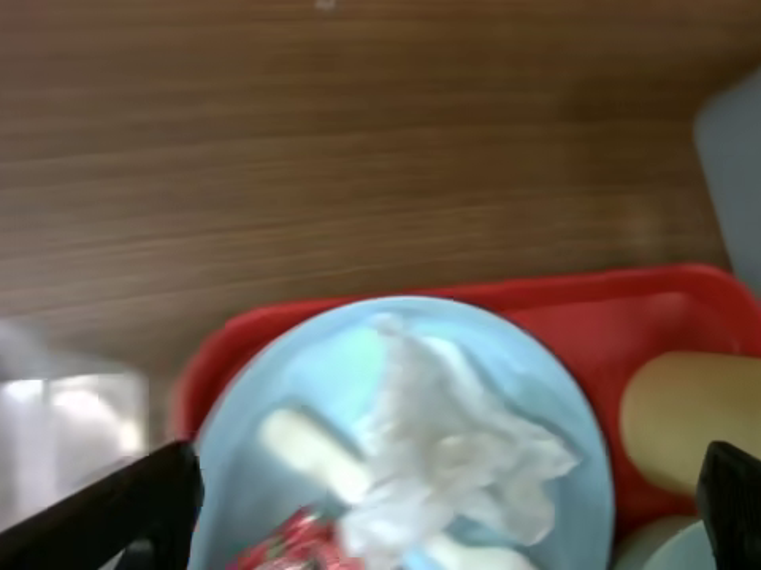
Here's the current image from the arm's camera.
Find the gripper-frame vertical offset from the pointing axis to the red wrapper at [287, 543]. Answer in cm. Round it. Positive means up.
-12
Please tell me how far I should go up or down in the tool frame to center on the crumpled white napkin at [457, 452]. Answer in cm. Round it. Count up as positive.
-11
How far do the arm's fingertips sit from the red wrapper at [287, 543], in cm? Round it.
16
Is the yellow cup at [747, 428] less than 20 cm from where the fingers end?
Yes.
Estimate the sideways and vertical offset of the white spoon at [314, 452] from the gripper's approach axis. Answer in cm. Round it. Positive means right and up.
[-6, -10]
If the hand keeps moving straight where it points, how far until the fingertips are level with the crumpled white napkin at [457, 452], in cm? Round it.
12
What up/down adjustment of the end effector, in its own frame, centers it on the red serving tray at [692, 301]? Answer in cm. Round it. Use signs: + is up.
-6
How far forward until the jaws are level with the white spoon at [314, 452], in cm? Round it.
11
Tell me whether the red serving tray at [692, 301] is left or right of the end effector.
right
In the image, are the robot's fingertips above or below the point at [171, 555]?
Above.
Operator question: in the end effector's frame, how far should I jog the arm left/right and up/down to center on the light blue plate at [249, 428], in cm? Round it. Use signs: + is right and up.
[-9, -8]
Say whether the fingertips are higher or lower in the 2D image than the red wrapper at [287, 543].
Higher.
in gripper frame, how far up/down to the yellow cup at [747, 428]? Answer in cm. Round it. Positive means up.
-6
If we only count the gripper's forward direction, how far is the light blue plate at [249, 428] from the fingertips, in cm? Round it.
10
